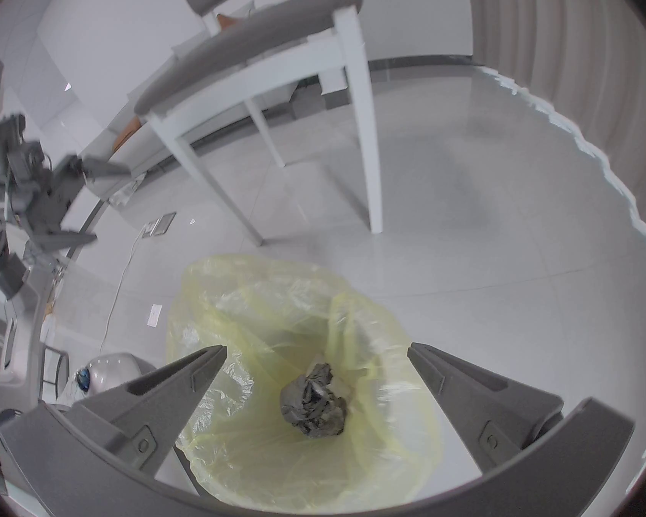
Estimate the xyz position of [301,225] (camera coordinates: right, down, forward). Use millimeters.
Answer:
(-68, -105, 615)

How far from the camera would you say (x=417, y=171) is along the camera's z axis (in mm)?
626

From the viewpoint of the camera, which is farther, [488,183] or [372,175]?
[488,183]

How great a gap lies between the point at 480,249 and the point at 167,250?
115.4cm

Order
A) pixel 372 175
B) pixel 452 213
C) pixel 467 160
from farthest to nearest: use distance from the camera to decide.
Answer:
1. pixel 467 160
2. pixel 452 213
3. pixel 372 175

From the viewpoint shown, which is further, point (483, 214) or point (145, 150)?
point (145, 150)

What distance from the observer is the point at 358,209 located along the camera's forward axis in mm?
592

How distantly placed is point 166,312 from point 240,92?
0.700 meters

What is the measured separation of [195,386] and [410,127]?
3.624 feet

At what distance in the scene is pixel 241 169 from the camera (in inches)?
37.19

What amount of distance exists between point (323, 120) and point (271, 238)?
0.897 meters

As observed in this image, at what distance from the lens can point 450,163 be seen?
2.007ft

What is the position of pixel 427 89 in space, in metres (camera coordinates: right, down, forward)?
(0.810, -1.256, 1.088)

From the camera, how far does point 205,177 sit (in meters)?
0.389

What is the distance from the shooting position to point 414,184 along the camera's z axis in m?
0.595

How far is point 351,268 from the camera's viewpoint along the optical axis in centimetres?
49.5

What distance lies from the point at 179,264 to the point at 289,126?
1.032m

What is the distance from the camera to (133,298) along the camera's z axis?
644 millimetres

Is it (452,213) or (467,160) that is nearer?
(452,213)

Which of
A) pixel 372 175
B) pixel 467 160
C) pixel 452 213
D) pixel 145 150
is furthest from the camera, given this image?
pixel 145 150

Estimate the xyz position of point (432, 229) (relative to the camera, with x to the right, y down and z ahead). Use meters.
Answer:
(0.295, -0.075, 0.495)

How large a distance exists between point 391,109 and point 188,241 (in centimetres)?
128.6

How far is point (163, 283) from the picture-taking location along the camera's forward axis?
643mm
